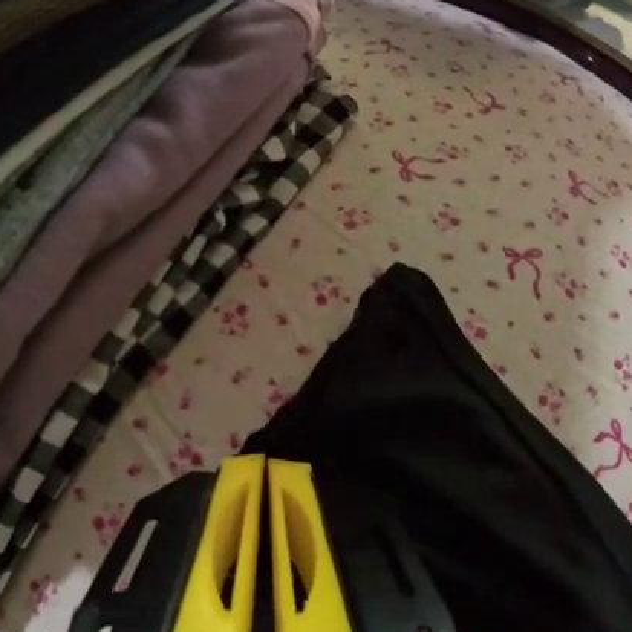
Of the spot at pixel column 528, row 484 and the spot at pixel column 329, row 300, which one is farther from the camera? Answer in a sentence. Between the spot at pixel column 329, row 300 and the spot at pixel column 528, row 484, the greater distance from the camera belongs to the spot at pixel column 329, row 300.
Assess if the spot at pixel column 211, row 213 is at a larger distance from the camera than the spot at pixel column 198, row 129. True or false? true
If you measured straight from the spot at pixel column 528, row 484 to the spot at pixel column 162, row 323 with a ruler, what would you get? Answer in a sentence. The actual distance between the spot at pixel column 528, row 484 and the spot at pixel column 162, row 323 is close to 20.7 centimetres.
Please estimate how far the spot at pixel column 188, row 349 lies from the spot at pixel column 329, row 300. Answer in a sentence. The real-world distance between the spot at pixel column 188, row 349 and the spot at pixel column 329, row 300 is approximately 8.2 centimetres.
